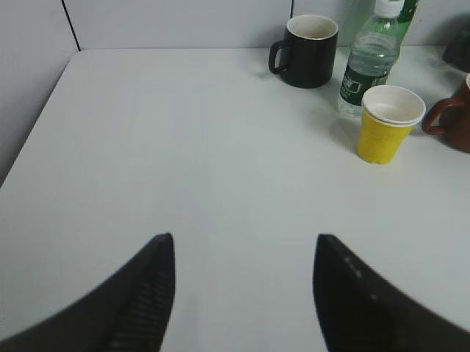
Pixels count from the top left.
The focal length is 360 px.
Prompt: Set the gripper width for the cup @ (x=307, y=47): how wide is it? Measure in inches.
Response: 4.0

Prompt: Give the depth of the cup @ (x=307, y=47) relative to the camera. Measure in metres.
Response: 0.547

